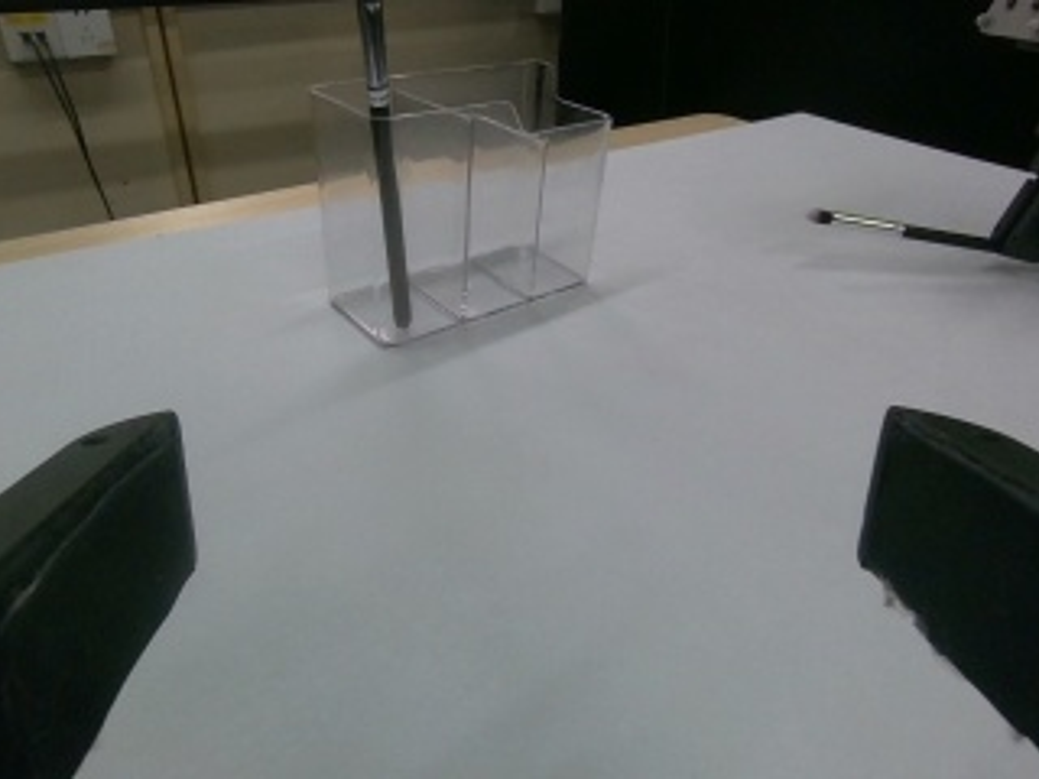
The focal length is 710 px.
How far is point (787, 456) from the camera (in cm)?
26.2
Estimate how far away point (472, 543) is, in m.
0.22
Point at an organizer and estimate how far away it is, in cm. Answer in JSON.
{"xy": [498, 150], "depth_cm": 29.4}
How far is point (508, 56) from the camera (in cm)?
178.0
